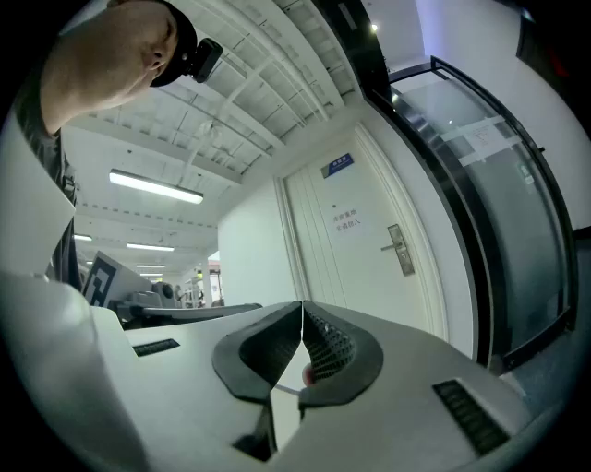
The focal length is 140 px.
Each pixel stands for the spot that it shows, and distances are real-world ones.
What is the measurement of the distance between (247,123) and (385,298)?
76.47 inches

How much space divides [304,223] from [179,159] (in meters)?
1.588

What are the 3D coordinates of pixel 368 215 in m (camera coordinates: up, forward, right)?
(0.134, 0.891, 0.481)

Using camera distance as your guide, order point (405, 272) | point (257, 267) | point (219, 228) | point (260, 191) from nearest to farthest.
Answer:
point (405, 272) → point (257, 267) → point (260, 191) → point (219, 228)

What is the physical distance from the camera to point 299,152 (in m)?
1.310

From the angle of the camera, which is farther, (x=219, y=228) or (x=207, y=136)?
(x=219, y=228)

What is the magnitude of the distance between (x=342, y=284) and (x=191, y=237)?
335.7cm

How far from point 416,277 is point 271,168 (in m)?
1.703

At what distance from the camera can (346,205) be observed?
99.2cm

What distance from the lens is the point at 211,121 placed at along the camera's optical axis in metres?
0.875

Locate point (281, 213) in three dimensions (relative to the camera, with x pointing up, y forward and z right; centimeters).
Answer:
(20.0, 128.0, -16.1)

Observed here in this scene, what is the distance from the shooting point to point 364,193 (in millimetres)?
925

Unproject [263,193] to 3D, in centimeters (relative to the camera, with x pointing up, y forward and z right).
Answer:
(47.8, 153.2, -39.8)

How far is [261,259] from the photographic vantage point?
1.379 meters

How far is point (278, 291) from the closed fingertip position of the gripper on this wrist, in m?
1.193

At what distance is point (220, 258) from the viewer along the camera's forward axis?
1.924 metres

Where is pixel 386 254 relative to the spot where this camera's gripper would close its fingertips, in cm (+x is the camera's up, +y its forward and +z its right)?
(-7.4, 68.6, 56.2)

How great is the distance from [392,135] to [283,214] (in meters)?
1.135

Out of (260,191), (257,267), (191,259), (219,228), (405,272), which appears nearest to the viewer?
(405,272)

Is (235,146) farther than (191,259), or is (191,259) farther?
(191,259)

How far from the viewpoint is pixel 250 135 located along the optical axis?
138.3 cm

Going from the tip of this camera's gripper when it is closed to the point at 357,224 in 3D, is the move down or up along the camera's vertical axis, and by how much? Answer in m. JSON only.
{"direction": "up", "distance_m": 0.125}

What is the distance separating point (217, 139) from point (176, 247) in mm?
2815

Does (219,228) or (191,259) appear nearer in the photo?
(219,228)

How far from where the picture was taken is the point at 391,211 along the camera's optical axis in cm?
80.4

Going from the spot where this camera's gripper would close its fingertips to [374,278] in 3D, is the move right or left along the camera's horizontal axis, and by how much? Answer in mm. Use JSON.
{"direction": "right", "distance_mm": 495}

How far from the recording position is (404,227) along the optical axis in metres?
0.733
